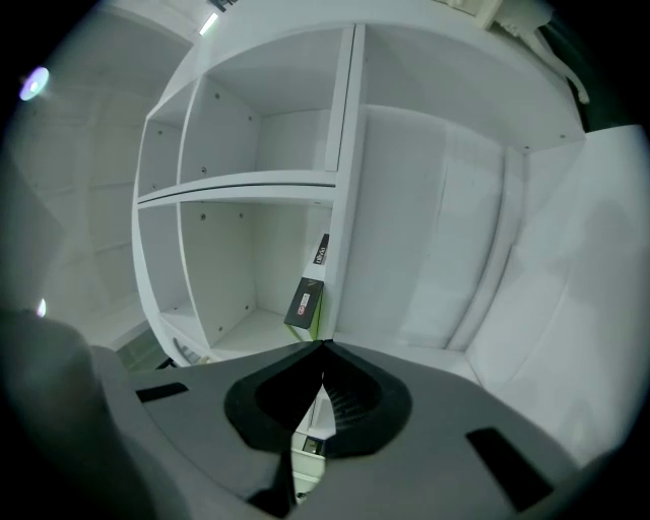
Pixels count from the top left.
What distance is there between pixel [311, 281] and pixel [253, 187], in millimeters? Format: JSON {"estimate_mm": 147}
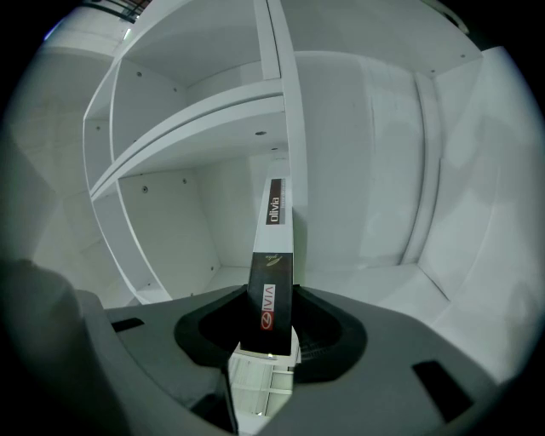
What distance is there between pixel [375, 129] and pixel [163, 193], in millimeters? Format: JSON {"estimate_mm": 576}
